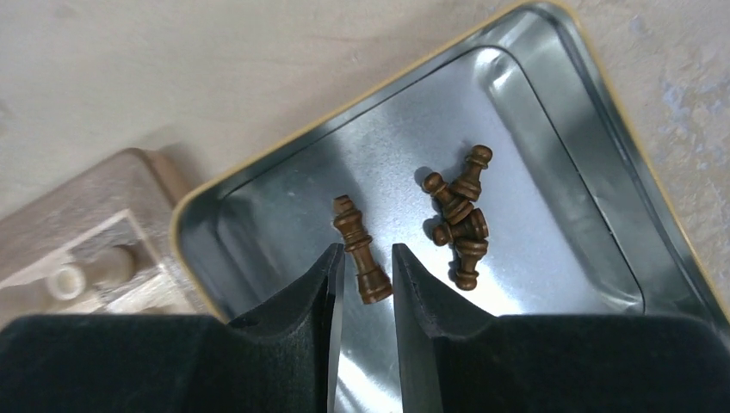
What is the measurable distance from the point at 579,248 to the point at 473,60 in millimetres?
117

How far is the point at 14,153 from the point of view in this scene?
186 mm

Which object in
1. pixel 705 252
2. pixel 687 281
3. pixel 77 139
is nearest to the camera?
pixel 687 281

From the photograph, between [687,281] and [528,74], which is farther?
[528,74]

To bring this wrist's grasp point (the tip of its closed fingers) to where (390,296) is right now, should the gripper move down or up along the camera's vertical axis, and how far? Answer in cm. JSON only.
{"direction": "down", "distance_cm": 3.0}

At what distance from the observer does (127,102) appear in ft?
0.617

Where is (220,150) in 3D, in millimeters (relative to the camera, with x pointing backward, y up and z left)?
(-192, 32, 78)

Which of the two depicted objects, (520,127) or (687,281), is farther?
(520,127)

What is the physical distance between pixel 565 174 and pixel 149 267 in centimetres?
21.3

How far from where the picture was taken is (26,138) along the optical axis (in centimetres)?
18.6

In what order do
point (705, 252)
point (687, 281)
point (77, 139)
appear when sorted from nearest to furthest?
1. point (687, 281)
2. point (77, 139)
3. point (705, 252)

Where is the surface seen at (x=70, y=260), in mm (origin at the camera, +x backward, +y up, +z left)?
(-166, -21, 136)

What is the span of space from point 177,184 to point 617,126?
19.8 cm

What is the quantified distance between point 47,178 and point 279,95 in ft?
0.410

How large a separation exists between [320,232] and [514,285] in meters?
0.110

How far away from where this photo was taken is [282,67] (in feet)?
0.628

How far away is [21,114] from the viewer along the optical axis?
18.5cm

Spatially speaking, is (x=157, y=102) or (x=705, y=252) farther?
(x=705, y=252)

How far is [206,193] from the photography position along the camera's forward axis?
0.144m

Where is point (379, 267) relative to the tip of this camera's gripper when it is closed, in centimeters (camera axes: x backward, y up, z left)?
(-3.8, -1.2, -0.5)

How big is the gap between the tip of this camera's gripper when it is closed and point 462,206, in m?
0.059

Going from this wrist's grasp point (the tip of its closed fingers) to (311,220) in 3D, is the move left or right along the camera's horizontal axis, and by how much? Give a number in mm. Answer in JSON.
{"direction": "left", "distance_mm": 30}

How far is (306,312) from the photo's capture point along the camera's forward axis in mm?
79

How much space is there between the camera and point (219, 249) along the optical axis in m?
0.180

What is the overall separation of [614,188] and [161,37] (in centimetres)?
23.5

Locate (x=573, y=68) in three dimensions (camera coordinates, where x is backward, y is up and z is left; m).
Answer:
(-0.157, 0.061, -0.086)

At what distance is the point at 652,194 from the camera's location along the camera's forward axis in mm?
154
